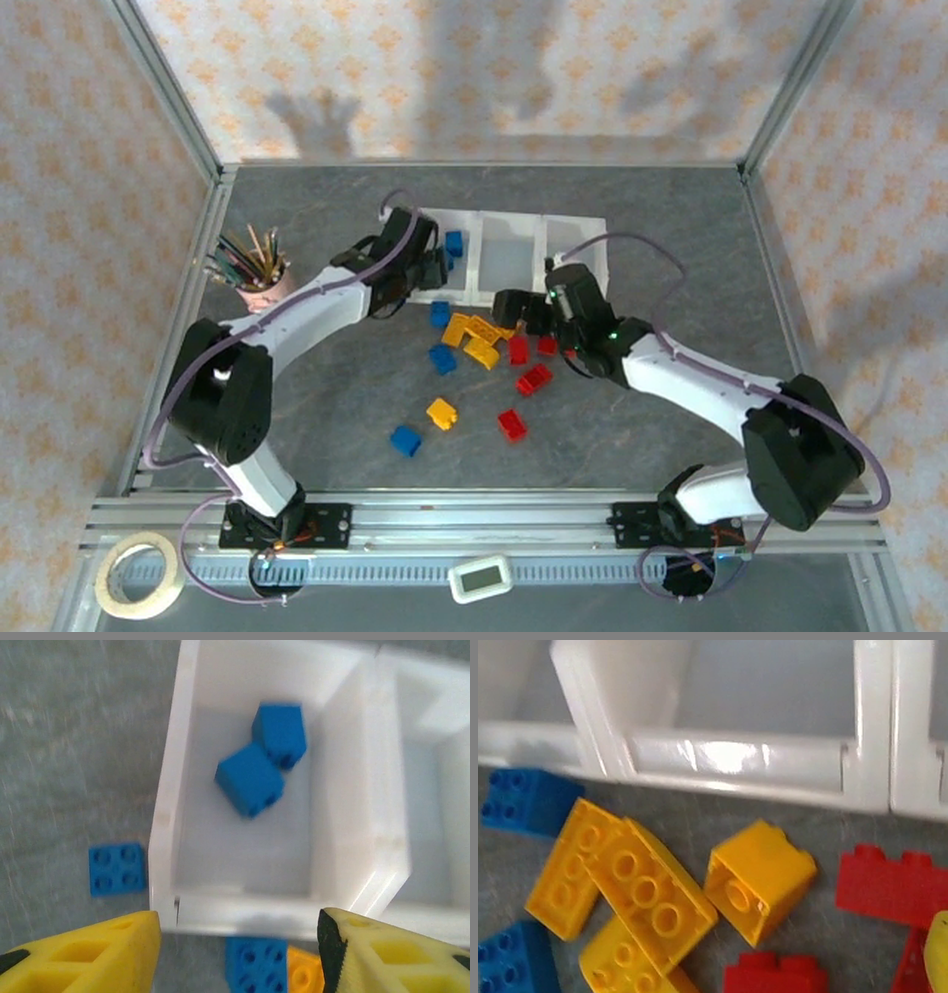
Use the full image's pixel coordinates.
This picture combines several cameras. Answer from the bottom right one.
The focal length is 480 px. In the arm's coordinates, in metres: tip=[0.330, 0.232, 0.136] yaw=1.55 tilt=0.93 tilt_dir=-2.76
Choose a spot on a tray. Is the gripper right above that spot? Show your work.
Tray: pixel (655, 755)
Spot straight below the gripper: (824, 939)
Offset right in the picture ≈ -0.057 m
Offset up in the picture ≈ 0.076 m
Picture right, in the arm's axes = (cos(yaw), sin(yaw)) = (cos(1.55), sin(1.55)) = (0.021, 1.000)
Picture up, in the arm's axes = (-sin(yaw), cos(yaw)) = (-1.000, 0.021)
Move = offset right × picture right + offset up × picture up = -0.057 × (0.021, 1.000) + 0.076 × (-1.000, 0.021) = (-0.077, -0.055) m
New position = tip + move = (0.330, 0.232) + (-0.077, -0.055) = (0.253, 0.177) m
Distance to move = √((-0.077)² + (-0.055)²) = 0.095 m
Lined up (within 0.02 m)? 0.095 ≥ 0.02, so no
